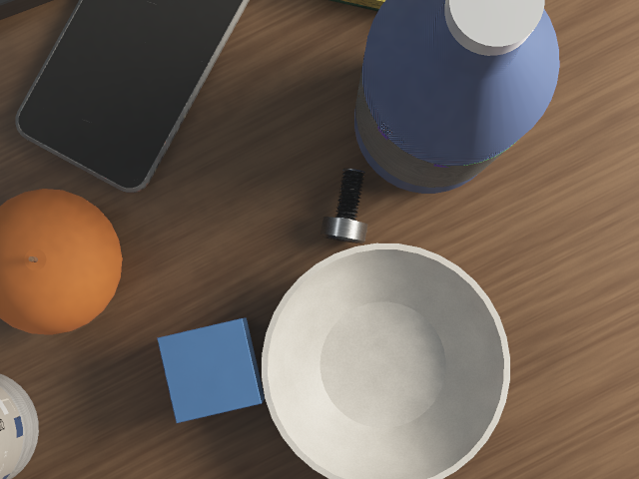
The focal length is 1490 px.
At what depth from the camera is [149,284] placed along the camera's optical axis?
0.764 metres

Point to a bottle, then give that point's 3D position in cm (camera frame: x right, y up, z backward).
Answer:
(451, 87), at (4.8, 5.5, -53.7)

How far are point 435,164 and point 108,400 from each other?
24.1 cm

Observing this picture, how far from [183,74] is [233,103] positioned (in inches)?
1.17

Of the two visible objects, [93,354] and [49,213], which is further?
[93,354]

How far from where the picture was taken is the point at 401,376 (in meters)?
0.758

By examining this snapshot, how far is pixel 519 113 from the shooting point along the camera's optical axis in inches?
22.21

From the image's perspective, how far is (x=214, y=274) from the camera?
0.764 metres

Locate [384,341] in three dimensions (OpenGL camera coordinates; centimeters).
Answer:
(3.3, -5.2, -75.9)

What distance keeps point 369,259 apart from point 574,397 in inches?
5.07

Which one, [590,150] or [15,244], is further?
[590,150]

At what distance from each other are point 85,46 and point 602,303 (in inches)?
11.61

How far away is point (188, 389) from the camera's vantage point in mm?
720

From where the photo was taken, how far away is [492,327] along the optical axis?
730 mm

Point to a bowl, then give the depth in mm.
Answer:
[385,365], 758 mm

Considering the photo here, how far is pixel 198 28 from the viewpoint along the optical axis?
762 millimetres

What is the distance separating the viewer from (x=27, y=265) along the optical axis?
69.9 cm

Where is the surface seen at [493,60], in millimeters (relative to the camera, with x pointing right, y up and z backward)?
(58, 60, -496)
